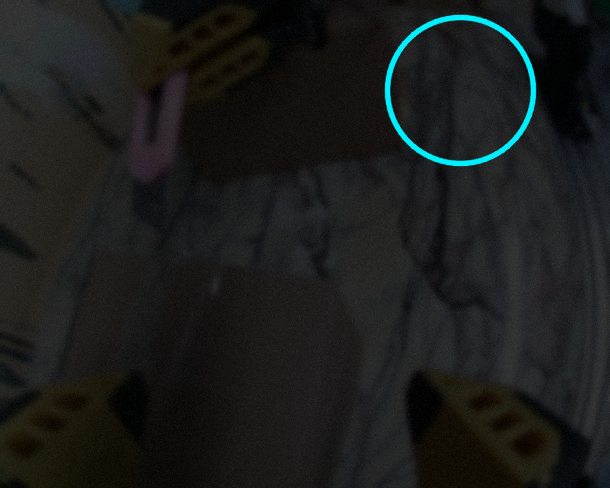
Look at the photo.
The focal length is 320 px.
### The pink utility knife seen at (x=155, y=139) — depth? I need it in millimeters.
130

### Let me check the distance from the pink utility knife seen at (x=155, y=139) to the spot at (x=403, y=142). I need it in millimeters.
283

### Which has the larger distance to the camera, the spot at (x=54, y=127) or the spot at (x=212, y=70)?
spot at (x=54, y=127)

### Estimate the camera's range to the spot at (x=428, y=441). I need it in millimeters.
70

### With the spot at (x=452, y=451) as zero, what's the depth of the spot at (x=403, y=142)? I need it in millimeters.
268

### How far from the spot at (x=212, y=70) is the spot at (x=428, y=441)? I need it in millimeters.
175

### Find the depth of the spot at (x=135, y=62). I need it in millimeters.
122

